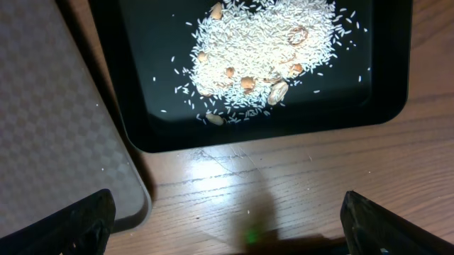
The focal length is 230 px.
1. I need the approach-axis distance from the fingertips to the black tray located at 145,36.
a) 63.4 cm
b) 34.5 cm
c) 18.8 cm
c
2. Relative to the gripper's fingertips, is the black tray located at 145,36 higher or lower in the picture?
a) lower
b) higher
b
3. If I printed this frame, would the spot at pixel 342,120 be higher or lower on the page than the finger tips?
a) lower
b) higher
b
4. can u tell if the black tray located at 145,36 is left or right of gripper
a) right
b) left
b
